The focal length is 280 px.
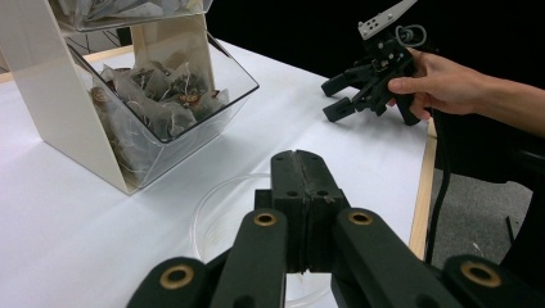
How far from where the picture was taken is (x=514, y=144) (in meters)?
0.35

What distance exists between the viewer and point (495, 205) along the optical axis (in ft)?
4.36

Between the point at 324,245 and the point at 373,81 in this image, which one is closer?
the point at 324,245

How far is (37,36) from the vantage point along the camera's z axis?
0.19 meters

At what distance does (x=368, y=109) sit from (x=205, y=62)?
0.28 meters

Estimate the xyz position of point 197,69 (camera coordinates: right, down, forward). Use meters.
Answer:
(-0.080, -0.090, 0.296)

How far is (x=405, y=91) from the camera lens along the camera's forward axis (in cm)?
34.6

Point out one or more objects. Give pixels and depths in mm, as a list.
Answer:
- dish [219, 212]: 246 mm

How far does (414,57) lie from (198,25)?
0.918ft

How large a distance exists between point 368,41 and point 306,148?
6.27 inches

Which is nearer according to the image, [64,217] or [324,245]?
[324,245]

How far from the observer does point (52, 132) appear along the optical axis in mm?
258

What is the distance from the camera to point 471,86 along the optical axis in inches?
12.93

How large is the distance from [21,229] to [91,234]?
49 millimetres

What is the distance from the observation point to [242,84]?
0.28 meters

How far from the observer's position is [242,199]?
0.859 feet

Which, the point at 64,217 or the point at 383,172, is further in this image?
the point at 383,172

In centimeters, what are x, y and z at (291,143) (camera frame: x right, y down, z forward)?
(2.3, -1.4, 34.7)
